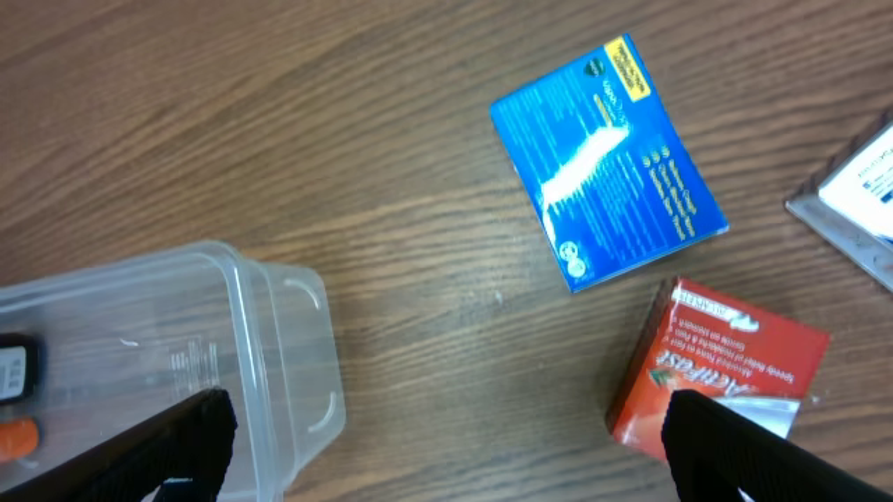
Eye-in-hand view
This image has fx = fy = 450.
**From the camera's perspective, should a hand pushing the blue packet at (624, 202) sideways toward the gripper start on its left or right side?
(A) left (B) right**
B

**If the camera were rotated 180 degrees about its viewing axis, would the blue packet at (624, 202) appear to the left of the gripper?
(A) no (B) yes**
B

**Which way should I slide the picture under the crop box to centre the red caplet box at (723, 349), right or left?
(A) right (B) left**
B

